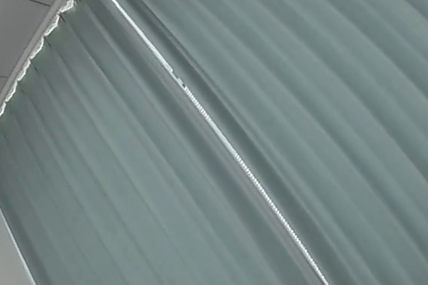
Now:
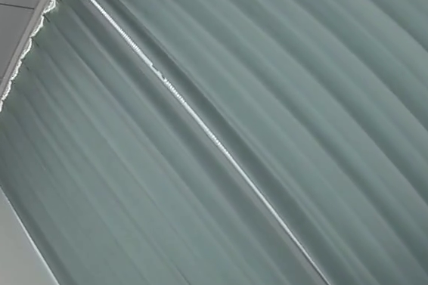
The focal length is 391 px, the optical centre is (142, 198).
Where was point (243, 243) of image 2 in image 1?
[257, 274]
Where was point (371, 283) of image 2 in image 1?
out of view
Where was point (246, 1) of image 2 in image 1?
[281, 7]
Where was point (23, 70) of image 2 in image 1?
[31, 71]
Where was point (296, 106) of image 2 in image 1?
[331, 123]
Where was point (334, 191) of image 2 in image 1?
[367, 221]
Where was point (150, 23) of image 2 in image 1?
[174, 27]
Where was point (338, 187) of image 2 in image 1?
[372, 216]
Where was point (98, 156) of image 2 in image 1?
[103, 168]
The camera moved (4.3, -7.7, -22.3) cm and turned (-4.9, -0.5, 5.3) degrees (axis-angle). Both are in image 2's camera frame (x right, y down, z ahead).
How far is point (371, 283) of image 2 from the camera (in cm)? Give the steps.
Same point in image 1: out of view, so can't triangulate
Depth by eye ≈ 153.3 cm
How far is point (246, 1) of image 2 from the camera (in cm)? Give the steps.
Same point in image 1: (281, 7)
Lens distortion: too large to triangulate
Depth by eye ≈ 163.3 cm
